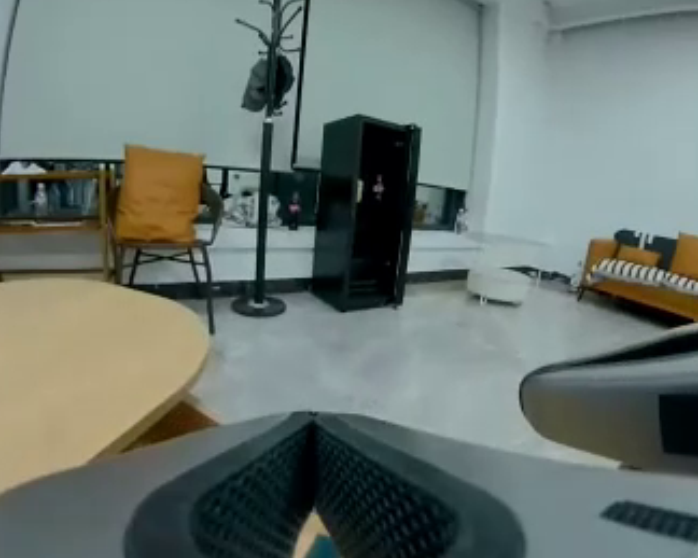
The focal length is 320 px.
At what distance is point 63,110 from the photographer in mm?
1203

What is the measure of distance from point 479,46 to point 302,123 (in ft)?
6.609

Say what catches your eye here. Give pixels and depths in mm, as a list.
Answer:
- orange chair [162, 194]: 1317 mm
- coat stand [272, 72]: 1386 mm

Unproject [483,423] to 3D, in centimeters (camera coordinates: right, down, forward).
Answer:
(43.4, 46.2, 98.2)

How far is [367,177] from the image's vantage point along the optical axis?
5.904 ft

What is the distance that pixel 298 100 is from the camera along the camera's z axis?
6.193 ft

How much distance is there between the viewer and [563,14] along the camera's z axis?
2.533 metres

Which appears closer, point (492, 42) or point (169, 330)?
point (169, 330)

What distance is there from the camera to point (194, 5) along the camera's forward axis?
1379mm

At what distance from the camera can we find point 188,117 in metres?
1.569

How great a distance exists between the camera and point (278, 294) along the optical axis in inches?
77.80

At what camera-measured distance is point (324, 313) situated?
174.6 cm

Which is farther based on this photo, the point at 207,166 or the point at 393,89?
the point at 393,89

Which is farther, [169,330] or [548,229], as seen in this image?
[548,229]

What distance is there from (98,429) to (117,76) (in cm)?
193.6

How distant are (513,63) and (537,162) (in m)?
1.023

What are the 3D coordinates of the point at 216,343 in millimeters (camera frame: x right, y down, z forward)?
(-539, 272, 1260)

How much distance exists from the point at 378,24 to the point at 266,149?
57.82 inches
